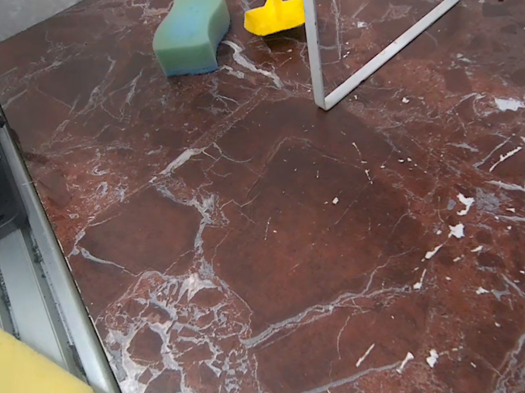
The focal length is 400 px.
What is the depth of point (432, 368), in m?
0.217
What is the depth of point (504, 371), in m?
0.210
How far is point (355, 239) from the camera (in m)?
0.272
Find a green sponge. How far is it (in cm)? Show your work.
Location: (194, 27)
Edges: (153, 39), (229, 26)
Span in the image = sqrt((229 - 153)**2 + (39 - 26)**2) = 77 px
True span ~ 8.4 cm
Depth = focal length * true span / span in the image = 400 * 8.4 / 77 = 43.6 cm
